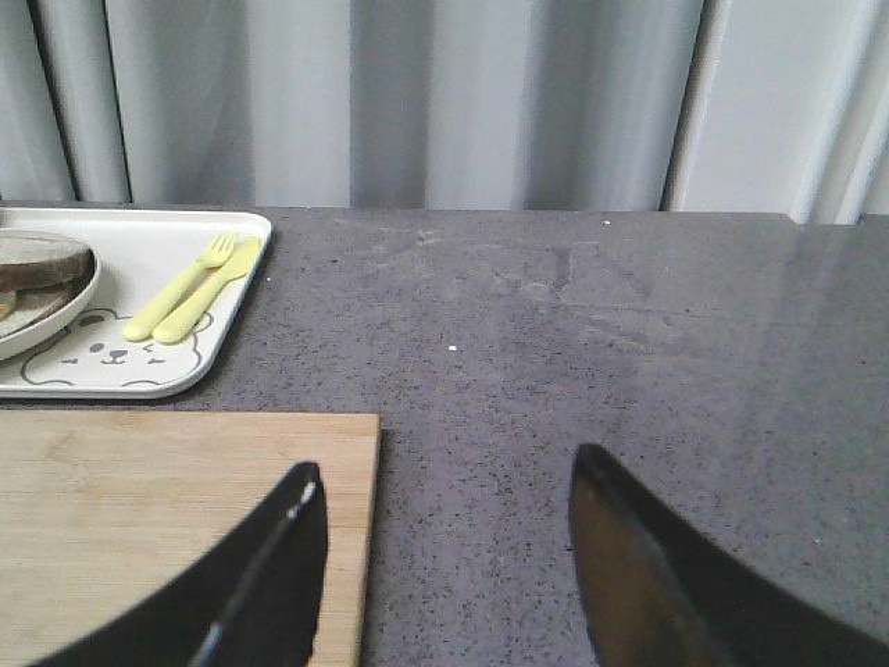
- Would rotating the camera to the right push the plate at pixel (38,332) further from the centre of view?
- Yes
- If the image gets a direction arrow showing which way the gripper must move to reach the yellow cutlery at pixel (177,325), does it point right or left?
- Left
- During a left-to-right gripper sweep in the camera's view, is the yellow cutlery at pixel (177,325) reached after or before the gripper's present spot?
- Before
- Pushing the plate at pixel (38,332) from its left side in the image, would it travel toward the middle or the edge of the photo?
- The middle
